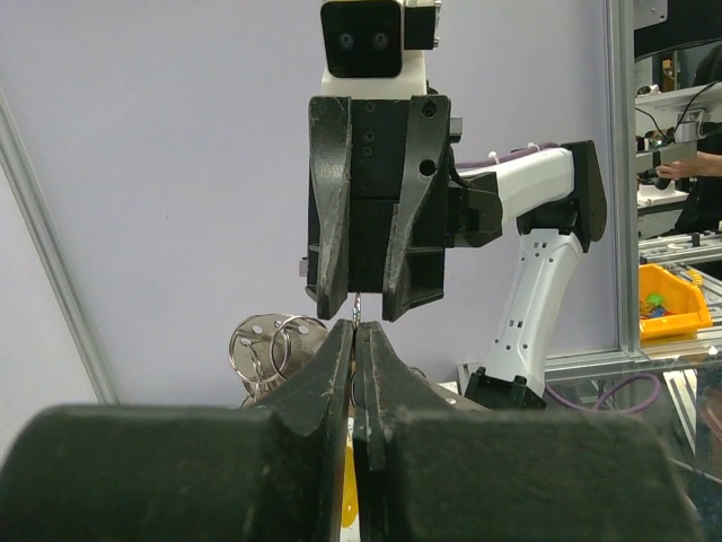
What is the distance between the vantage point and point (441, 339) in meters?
0.832

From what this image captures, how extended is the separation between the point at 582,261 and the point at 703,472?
428 millimetres

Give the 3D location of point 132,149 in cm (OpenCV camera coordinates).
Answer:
(-41.3, -22.7, 77.6)

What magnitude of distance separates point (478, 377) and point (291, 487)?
1.563 feet

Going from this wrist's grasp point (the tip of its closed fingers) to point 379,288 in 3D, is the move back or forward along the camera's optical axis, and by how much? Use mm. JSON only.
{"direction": "forward", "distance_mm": 87}

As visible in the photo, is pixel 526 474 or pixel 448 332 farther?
pixel 448 332

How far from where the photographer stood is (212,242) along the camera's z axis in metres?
0.813

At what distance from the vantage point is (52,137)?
0.784 meters

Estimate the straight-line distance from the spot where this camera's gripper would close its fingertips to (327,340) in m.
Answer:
0.029

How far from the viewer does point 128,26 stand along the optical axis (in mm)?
715

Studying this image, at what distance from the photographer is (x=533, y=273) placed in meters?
0.511

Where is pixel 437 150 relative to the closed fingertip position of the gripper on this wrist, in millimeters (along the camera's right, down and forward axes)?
(38, -78, 56)

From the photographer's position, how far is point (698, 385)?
712mm

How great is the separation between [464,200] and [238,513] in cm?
32.1

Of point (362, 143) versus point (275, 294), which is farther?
point (275, 294)

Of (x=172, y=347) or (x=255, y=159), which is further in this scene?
(x=172, y=347)

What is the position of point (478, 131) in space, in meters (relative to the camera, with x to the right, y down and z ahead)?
(0.187, -0.235, 0.709)

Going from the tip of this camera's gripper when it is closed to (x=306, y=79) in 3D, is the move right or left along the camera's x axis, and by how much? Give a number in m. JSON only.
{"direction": "left", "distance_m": 0.090}

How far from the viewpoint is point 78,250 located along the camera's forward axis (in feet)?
2.776

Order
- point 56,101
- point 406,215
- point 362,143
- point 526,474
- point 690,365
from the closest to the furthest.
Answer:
point 526,474 → point 406,215 → point 362,143 → point 690,365 → point 56,101

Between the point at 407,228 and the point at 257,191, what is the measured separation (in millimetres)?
644

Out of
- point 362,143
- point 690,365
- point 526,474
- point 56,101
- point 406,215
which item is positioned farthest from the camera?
point 56,101

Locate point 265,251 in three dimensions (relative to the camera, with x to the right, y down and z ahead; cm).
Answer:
(-18.0, -4.7, 80.8)

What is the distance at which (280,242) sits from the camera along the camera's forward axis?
800 mm

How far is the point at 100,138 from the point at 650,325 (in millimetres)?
1034

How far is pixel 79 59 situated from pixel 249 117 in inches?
12.13

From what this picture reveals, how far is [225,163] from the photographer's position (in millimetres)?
767
